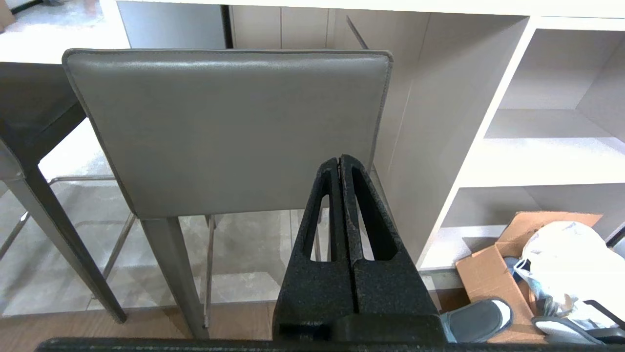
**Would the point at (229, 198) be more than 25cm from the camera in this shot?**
yes

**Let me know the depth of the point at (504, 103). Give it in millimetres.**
Close to 993mm.

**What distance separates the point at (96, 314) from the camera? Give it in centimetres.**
90.9cm, roughly.

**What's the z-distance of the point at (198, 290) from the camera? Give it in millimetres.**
Its depth is about 987mm.

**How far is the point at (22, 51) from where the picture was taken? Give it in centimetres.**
Around 227.6cm.

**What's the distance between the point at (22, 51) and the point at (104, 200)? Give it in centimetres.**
Around 191.9cm.

